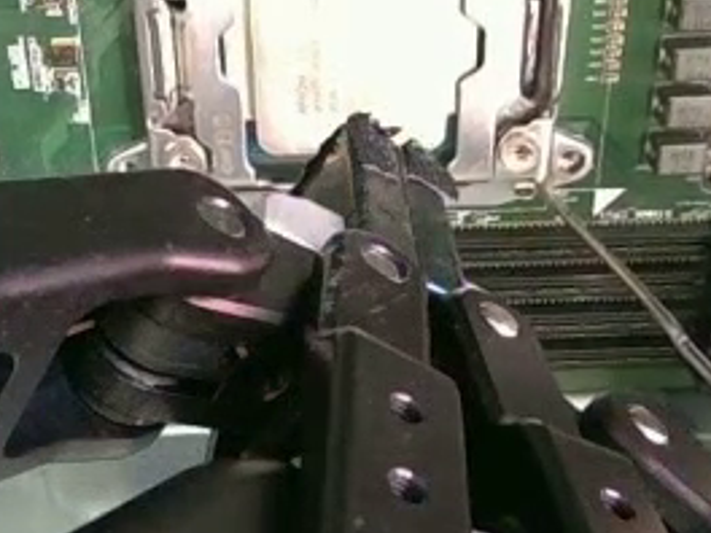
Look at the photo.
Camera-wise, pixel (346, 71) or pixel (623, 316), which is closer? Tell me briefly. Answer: Of pixel (346, 71) and pixel (623, 316), the lower depth value goes to pixel (346, 71).
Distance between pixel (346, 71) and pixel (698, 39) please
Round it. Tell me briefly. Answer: A string stretched from pixel (346, 71) to pixel (698, 39) would measure 0.07 m.
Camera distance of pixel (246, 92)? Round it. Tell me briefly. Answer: The distance between the lens and pixel (246, 92) is 0.21 m.
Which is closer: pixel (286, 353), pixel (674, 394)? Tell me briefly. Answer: Of pixel (286, 353) and pixel (674, 394), nearest the camera position is pixel (286, 353).
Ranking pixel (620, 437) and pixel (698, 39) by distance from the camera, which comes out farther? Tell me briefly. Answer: When pixel (620, 437) and pixel (698, 39) are compared by camera distance, the farther is pixel (698, 39).
